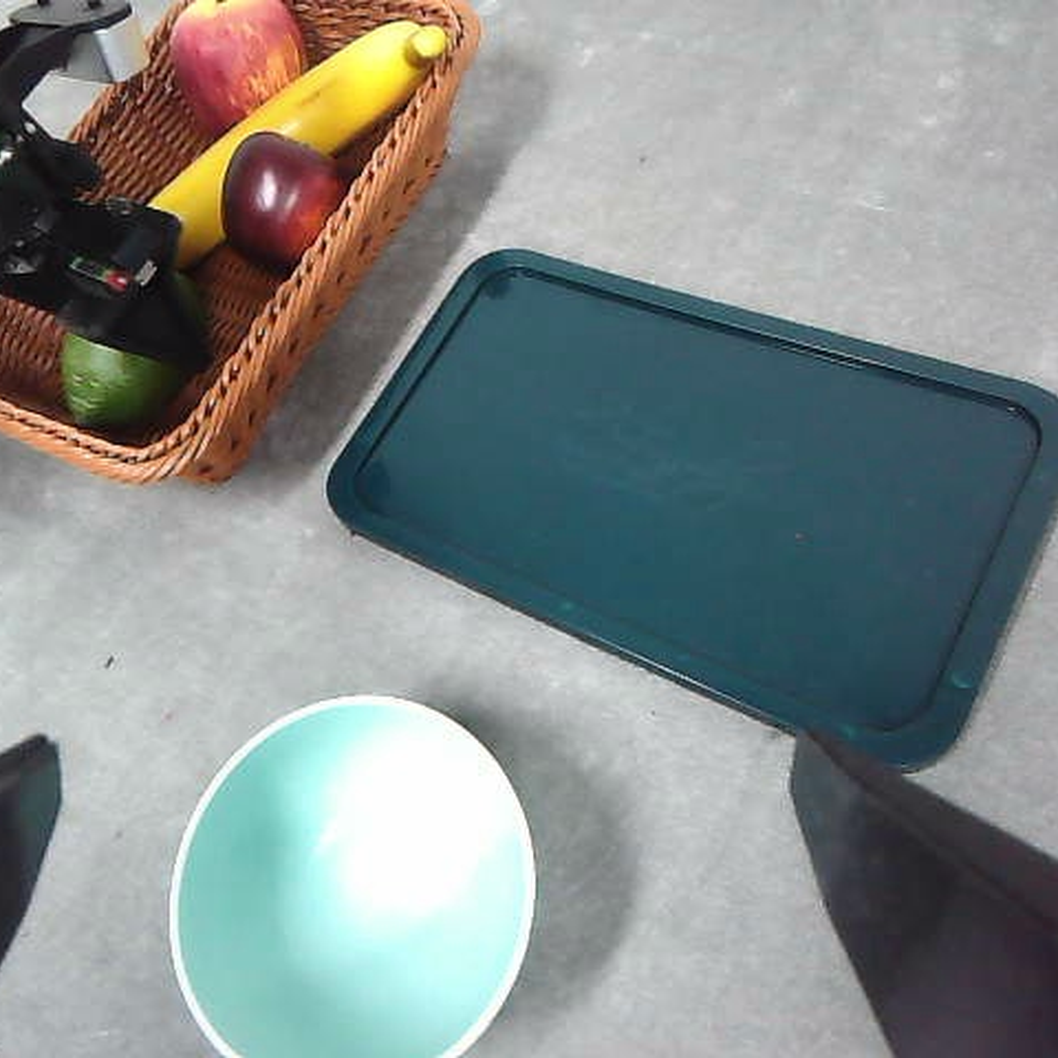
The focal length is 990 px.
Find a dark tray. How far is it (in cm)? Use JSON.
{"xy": [706, 486], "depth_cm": 40.2}
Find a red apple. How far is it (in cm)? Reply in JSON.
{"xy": [241, 54], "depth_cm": 51.0}
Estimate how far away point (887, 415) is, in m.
0.394
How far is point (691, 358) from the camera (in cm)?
43.3
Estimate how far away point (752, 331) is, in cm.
42.8
